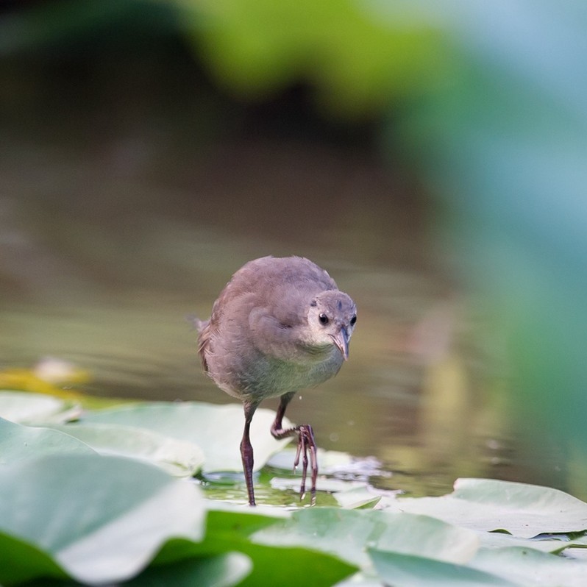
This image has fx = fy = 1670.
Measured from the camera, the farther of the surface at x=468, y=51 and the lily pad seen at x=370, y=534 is the lily pad seen at x=370, y=534.
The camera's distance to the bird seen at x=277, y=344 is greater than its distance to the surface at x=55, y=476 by 0.416 metres.
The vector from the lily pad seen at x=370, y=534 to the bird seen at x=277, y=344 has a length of 0.343 metres.
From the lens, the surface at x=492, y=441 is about 1.675 metres away.
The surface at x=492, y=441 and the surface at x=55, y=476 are 0.623 metres apart.
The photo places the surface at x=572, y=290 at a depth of 0.698 metres.
